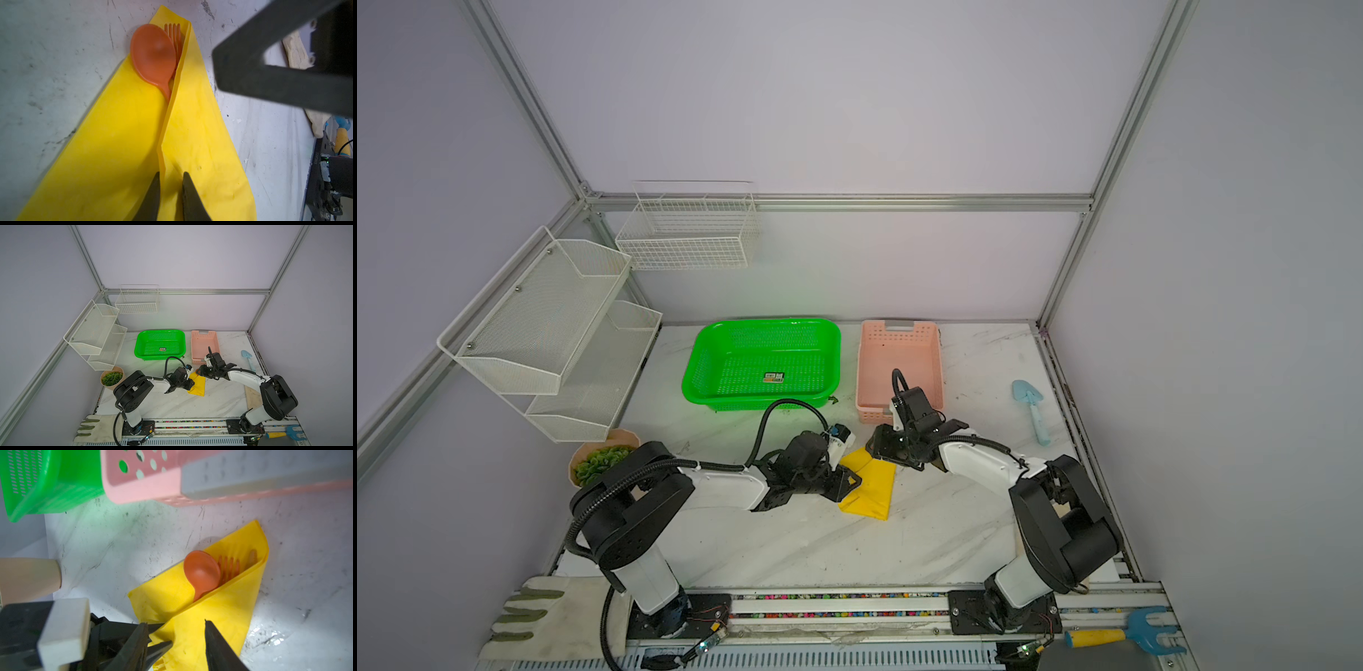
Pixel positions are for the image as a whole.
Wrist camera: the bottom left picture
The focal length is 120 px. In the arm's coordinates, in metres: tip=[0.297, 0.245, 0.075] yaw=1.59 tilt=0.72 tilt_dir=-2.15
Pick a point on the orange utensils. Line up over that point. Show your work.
Orange utensils: at (202, 572)
Spot straight below the gripper: (196, 605)
Error right in the picture ~ 0.006 m
Error up in the picture ~ 0.033 m
Picture right, in the arm's axes = (cos(yaw), sin(yaw)) = (cos(1.59), sin(1.59)) = (-0.019, 1.000)
Picture up, in the arm's axes = (-sin(yaw), cos(yaw)) = (-1.000, -0.019)
Move = error right * picture right + error up * picture up = 0.006 * (-0.019, 1.000) + 0.033 * (-1.000, -0.019) = (-0.033, 0.005) m
New position = tip + move = (0.297, 0.245) + (-0.033, 0.005) = (0.264, 0.250) m
Distance to move = sqrt((-0.033)**2 + 0.005**2) = 0.033 m
Lined up before the move (within 0.02 m)? 0.033 >= 0.02, so no
